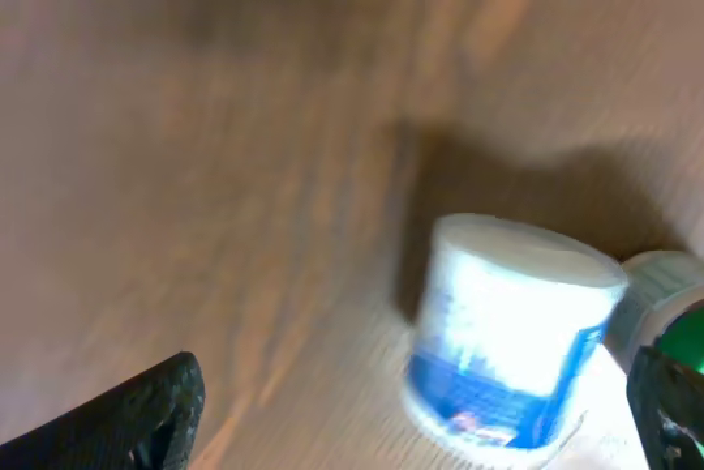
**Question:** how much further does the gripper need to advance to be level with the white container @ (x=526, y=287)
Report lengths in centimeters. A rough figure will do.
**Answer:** 5 centimeters

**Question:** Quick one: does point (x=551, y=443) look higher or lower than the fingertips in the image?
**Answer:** lower

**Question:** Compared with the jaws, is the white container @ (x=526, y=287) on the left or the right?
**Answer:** right

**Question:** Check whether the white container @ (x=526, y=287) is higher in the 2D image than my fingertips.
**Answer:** yes

